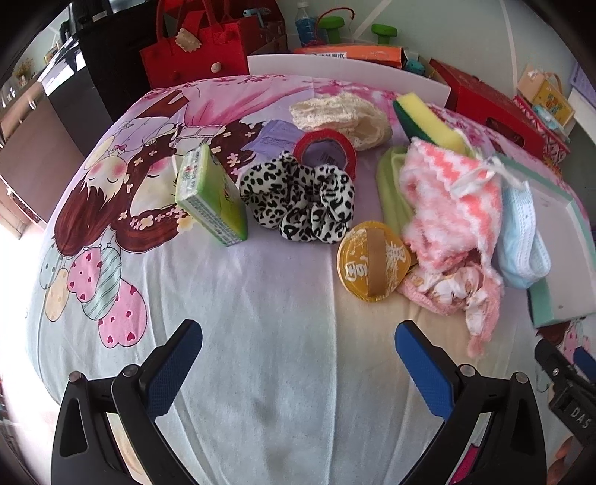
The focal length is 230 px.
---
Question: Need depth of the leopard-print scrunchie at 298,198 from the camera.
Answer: Roughly 162 mm.

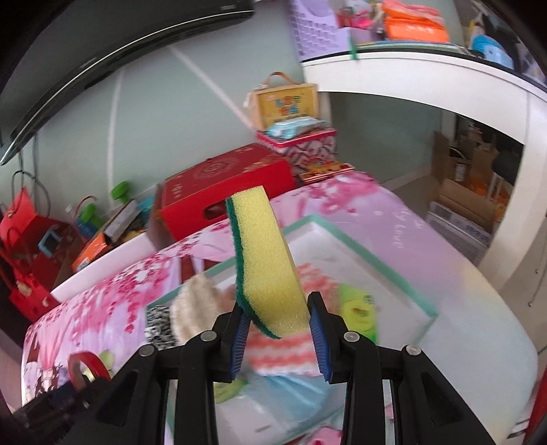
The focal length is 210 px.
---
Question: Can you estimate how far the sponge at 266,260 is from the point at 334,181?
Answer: Roughly 375 mm.

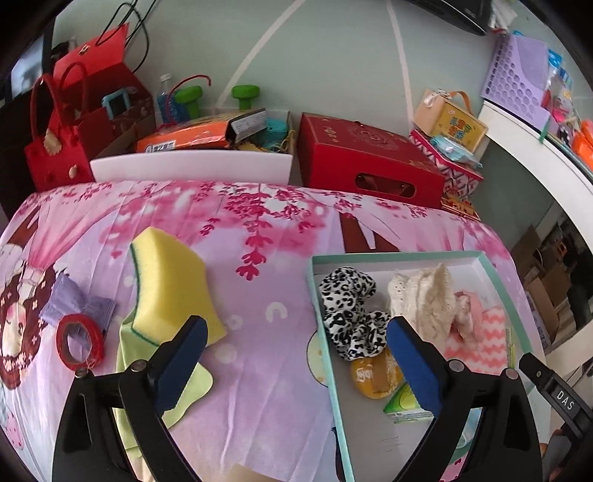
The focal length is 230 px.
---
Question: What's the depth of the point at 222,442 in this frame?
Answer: Roughly 123 mm.

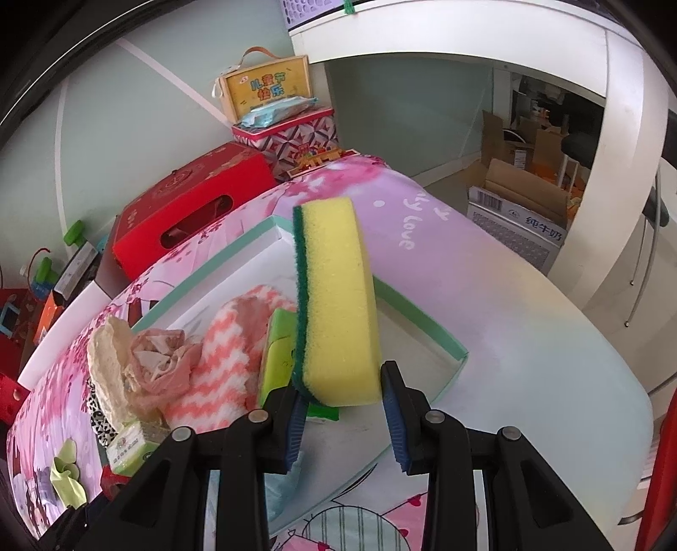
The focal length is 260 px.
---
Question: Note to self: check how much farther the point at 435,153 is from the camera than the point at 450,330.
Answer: Roughly 835 mm.

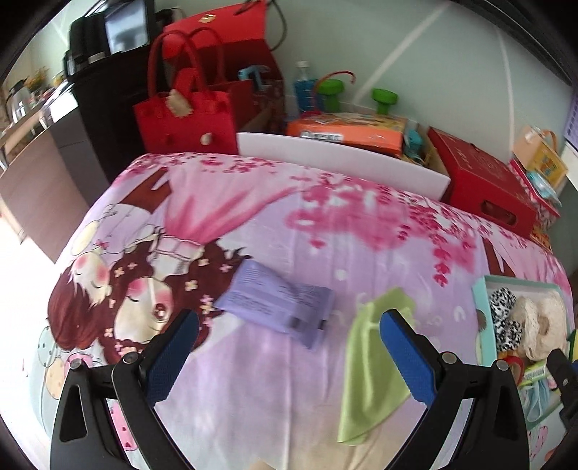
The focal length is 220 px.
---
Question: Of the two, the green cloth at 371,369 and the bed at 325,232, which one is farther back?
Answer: The bed.

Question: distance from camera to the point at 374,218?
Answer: Roughly 290 mm.

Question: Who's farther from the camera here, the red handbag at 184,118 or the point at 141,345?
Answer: The red handbag at 184,118.

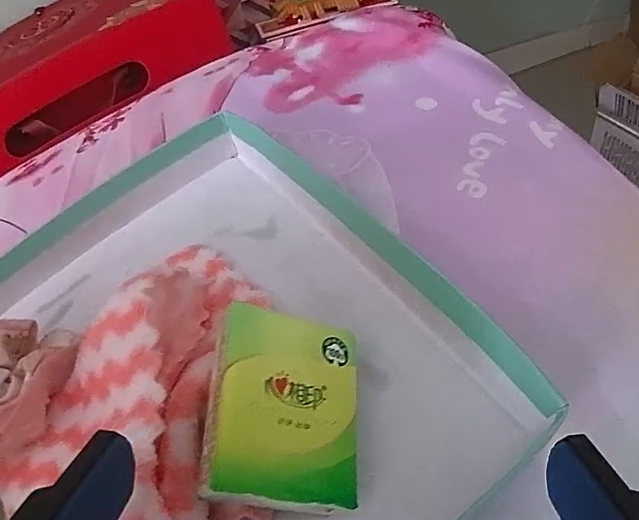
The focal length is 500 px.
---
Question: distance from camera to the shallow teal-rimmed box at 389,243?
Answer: Roughly 195 mm.

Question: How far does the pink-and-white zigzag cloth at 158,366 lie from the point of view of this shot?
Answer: Roughly 150 mm.

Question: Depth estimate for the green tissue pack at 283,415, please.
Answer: Roughly 148 mm.

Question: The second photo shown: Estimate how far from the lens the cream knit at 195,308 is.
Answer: Roughly 162 mm.

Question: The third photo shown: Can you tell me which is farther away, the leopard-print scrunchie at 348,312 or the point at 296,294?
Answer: The point at 296,294.

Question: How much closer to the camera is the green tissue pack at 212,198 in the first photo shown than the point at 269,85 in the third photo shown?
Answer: 355 mm.

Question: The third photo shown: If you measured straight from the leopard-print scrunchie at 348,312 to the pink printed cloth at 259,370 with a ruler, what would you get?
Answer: Roughly 89 mm.

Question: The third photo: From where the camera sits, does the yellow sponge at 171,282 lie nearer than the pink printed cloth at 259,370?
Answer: Yes.

